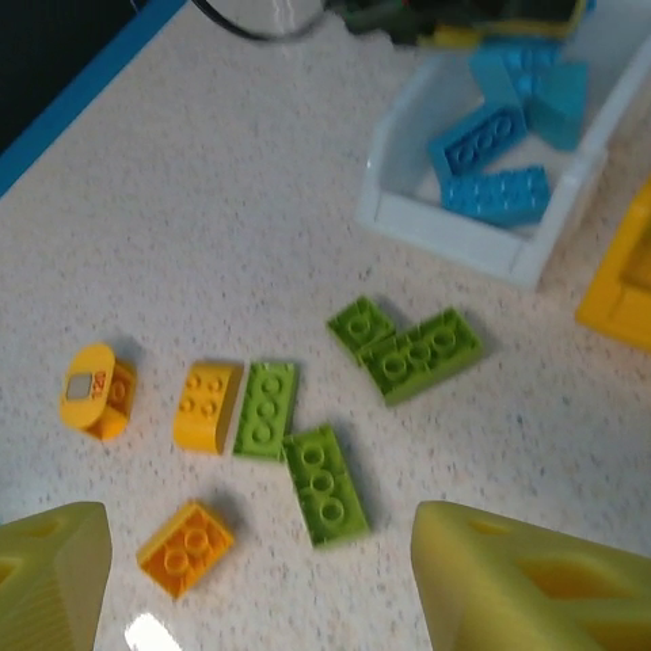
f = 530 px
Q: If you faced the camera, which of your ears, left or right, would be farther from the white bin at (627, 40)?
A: Right.
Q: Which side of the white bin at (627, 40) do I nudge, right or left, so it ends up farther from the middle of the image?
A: Left.
